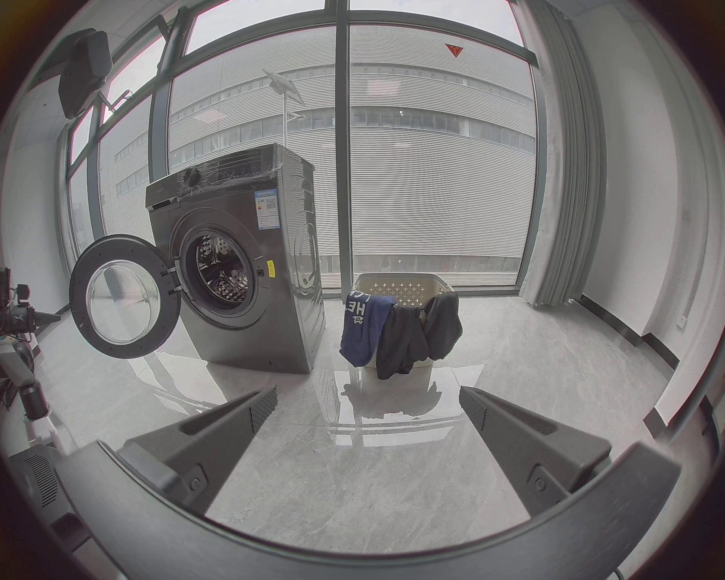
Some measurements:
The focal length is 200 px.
Do you think pixel (424, 345) or pixel (419, 147) is closer to the camera? Closer: pixel (424, 345)
How much distance separates the camera from pixel (310, 150) (cm)? About 104.5 cm.
Which one is deeper in the image, pixel (218, 138) or pixel (229, 288)? That would be pixel (218, 138).
